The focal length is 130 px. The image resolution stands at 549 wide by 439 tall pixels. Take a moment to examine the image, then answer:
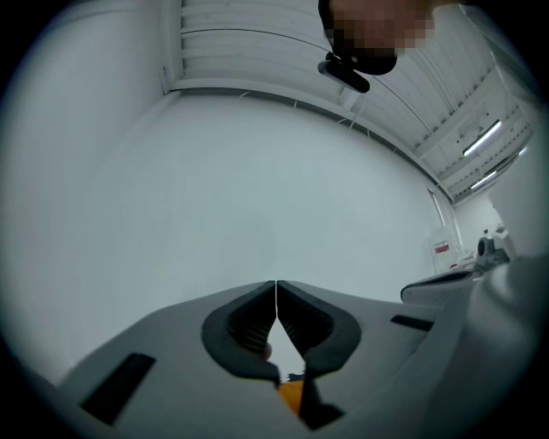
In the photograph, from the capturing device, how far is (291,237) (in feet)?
1.74

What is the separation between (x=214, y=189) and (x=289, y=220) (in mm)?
355

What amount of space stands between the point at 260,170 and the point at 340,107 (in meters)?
1.23

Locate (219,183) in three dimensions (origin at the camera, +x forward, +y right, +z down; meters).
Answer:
(0.546, -0.249, -0.157)

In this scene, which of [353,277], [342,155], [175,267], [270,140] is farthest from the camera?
[342,155]

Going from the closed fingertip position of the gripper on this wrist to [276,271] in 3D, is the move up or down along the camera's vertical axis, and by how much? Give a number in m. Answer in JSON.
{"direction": "down", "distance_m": 0.148}

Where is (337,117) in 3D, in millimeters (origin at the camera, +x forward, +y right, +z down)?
(1131, 692, -1114)

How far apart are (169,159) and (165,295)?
2.048 ft

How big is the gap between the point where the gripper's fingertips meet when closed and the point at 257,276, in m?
0.38

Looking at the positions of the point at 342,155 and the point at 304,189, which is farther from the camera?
the point at 342,155

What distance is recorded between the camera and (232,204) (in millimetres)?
524

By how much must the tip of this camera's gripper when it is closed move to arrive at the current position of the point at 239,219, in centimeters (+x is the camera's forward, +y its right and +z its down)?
(39.8, -14.7, -4.6)

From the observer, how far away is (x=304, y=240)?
1.773ft

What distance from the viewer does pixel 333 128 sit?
3.382ft

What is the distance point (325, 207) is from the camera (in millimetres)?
631

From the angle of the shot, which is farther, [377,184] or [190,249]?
[377,184]

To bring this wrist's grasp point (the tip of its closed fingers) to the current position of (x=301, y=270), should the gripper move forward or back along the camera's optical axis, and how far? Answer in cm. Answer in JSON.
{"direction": "forward", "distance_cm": 37.9}

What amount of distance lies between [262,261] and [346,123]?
1.68 m

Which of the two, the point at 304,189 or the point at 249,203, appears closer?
the point at 249,203

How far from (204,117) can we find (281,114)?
0.60m

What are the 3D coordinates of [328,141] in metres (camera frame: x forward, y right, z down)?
(0.902, 0.433, -0.615)

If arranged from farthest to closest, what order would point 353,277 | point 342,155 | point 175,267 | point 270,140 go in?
1. point 342,155
2. point 270,140
3. point 353,277
4. point 175,267

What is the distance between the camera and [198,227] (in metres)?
0.46

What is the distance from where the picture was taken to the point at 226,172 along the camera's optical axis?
575 mm

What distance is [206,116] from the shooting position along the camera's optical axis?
0.71 metres

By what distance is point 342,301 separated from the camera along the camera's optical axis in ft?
0.22

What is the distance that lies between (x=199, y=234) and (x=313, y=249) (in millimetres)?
463
